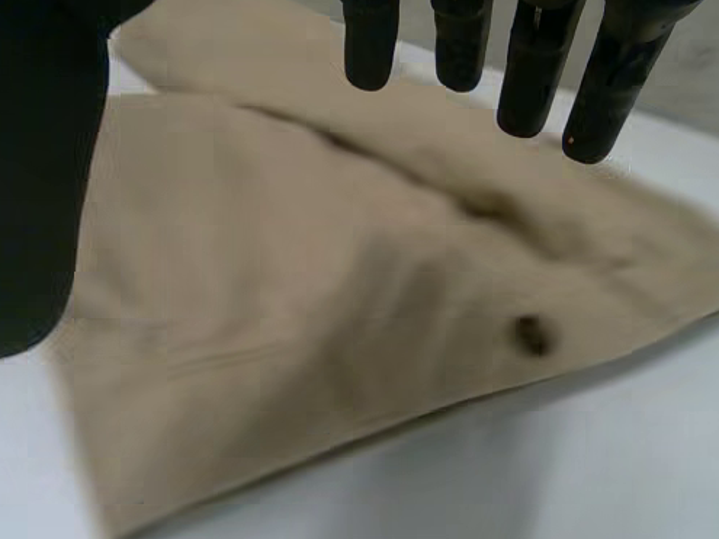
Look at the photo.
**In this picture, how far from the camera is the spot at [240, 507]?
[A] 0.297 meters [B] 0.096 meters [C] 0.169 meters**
A

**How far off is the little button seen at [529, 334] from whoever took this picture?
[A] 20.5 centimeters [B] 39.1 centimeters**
B

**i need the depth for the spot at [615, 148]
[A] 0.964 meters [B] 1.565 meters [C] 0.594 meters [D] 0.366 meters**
C

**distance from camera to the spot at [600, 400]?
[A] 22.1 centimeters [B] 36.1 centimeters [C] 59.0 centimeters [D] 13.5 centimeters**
B

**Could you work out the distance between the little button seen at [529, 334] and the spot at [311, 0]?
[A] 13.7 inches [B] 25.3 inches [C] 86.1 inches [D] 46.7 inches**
B

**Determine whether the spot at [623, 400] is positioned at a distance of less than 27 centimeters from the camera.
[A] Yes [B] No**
B

